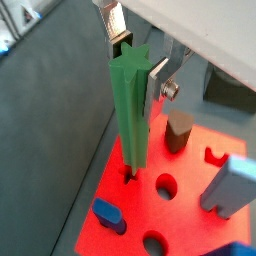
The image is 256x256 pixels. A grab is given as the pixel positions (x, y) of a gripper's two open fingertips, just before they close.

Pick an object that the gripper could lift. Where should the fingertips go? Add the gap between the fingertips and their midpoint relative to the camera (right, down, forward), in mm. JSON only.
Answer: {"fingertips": [[159, 129], [193, 144]], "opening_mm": 62, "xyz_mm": [91, 10, 280]}

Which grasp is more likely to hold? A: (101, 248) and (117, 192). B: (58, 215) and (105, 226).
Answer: A

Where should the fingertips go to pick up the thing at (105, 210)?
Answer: [[104, 236], [115, 201]]

